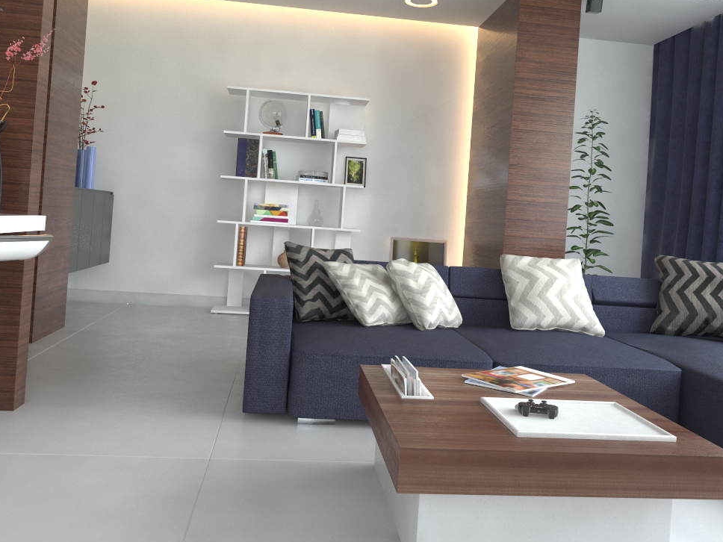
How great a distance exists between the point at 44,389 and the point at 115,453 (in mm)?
880

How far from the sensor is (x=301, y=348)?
2697 mm

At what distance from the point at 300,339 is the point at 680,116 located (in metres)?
4.10

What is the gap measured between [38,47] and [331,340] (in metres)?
1.65

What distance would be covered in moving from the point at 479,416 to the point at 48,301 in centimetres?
315

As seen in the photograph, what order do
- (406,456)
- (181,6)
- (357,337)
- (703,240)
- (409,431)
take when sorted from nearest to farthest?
1. (406,456)
2. (409,431)
3. (357,337)
4. (703,240)
5. (181,6)

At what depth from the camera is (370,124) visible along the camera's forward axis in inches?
221

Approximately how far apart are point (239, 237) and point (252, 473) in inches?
132

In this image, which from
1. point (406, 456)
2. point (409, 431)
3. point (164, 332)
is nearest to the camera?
point (406, 456)

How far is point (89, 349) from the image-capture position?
12.3 feet

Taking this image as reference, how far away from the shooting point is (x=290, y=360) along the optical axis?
9.64 ft

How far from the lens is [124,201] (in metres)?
5.44

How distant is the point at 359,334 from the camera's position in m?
2.92

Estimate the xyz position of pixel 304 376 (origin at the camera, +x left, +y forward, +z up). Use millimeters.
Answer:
(225, 2643, -413)

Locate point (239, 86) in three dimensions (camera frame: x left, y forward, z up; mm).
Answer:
(975, 5161, 1466)

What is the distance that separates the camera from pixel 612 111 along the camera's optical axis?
18.8ft

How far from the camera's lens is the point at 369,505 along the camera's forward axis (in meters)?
1.99

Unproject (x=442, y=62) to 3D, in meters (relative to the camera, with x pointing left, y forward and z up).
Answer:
(-0.71, 5.63, 1.82)

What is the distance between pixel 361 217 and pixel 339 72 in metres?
1.27

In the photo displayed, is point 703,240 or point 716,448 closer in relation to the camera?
point 716,448

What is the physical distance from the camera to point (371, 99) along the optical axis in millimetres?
5592

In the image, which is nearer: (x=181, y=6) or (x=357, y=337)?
(x=357, y=337)

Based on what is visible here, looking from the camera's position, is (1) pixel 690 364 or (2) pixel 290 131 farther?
(2) pixel 290 131
